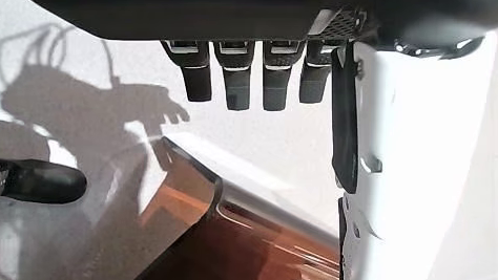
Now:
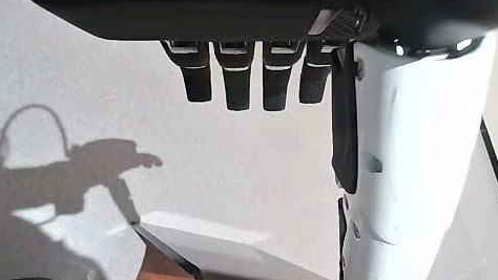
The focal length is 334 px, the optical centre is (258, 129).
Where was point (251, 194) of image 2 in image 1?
[283, 141]
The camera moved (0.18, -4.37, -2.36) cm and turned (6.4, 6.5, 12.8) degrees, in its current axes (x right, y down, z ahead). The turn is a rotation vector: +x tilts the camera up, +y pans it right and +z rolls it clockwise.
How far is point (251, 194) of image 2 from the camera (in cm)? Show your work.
Same point in image 1: (283, 141)
Lens distortion: small
Corrected for the turn = (283, 141) rotated by (-6.4, -6.5, -12.8) degrees = (252, 177)
Shift in y = 177 - 194 = -17 px
Pixels from centre = 177 - 129 = 48 px
Depth = (focal length × move down - pixels from centre × move ahead) / shift = (334 × (-4.37) - 48 × (-2.36)) / (-17) = (-1459.58 - (-113.28)) / (-17) = -1346.3 / (-17) = 79.2 cm
